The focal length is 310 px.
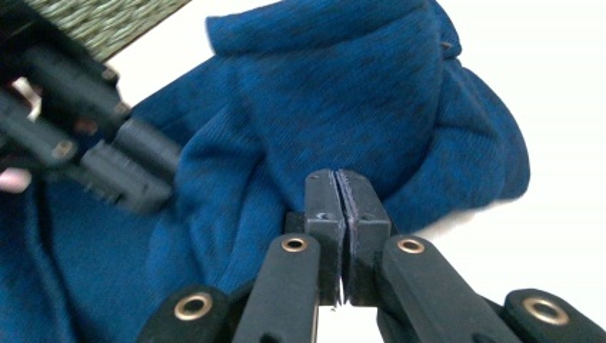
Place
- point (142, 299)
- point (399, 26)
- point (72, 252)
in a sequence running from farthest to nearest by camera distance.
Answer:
point (72, 252)
point (142, 299)
point (399, 26)

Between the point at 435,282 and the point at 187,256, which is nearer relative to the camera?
the point at 435,282

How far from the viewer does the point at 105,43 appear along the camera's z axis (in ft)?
0.915

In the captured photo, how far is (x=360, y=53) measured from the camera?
0.124m

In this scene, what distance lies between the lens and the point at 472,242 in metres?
0.145

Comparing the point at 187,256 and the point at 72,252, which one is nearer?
the point at 187,256

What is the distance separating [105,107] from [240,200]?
0.088m

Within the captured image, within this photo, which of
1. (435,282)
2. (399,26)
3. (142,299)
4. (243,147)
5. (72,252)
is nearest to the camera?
(435,282)

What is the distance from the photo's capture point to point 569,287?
128 millimetres

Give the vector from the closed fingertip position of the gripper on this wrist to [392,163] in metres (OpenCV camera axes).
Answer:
(0.029, -0.010, 0.019)

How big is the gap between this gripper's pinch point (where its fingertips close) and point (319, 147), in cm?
2.5

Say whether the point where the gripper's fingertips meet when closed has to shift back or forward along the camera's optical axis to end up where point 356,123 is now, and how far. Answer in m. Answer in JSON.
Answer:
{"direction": "forward", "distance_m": 0.021}

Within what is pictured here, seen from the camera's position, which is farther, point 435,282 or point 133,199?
point 133,199

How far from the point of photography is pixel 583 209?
5.49 inches

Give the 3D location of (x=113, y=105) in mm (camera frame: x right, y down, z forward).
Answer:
(-100, -35, 164)

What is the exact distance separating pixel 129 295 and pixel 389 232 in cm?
17.0

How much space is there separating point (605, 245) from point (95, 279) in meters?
0.263

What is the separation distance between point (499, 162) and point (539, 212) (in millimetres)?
41

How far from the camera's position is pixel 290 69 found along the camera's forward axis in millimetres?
125

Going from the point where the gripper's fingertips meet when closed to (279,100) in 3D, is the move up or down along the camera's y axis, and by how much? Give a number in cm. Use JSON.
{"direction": "up", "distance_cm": 3.4}

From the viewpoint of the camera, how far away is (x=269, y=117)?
0.416 feet

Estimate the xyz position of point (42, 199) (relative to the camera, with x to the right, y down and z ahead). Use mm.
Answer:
(-176, 19, 208)

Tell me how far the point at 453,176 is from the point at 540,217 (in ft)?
0.170

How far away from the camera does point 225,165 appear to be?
15.3 centimetres

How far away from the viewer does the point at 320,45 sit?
0.409ft

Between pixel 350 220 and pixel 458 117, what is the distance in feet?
0.285

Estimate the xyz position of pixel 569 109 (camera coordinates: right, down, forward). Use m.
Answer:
(0.139, -0.032, 0.161)
